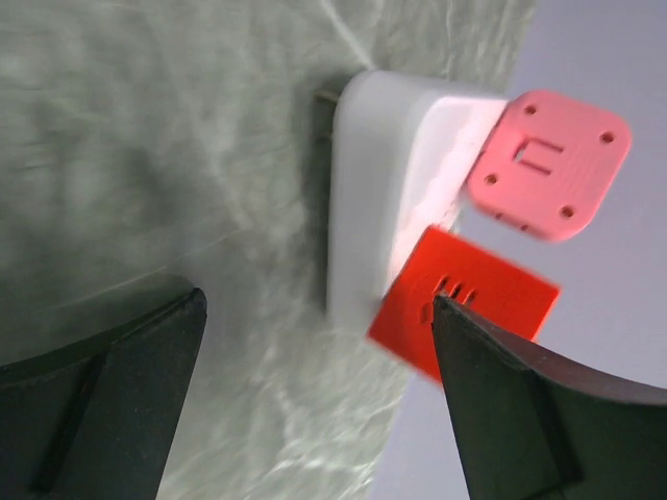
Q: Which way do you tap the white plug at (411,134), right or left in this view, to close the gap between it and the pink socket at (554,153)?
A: right
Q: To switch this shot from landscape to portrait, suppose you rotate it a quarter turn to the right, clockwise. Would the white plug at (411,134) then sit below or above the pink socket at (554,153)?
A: above
